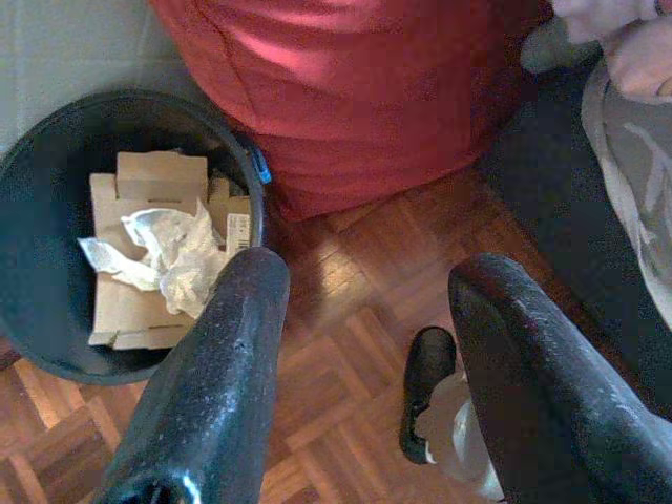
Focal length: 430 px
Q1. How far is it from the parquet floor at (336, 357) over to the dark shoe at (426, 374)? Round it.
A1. around 14 centimeters

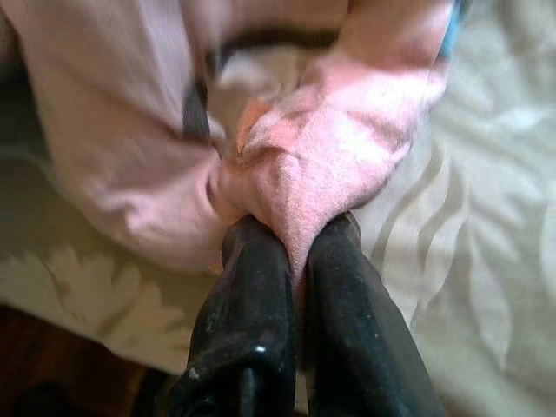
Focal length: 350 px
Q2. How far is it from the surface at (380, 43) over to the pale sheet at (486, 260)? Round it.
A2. around 9 centimeters

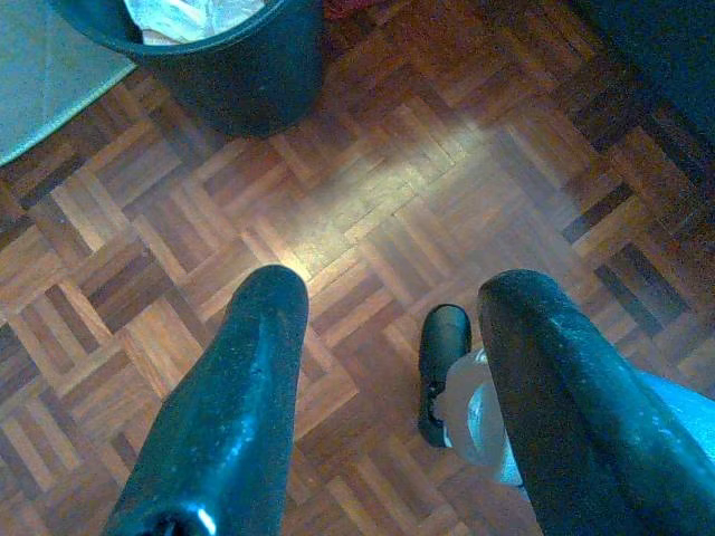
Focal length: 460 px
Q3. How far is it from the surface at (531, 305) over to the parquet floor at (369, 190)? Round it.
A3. around 61 centimeters

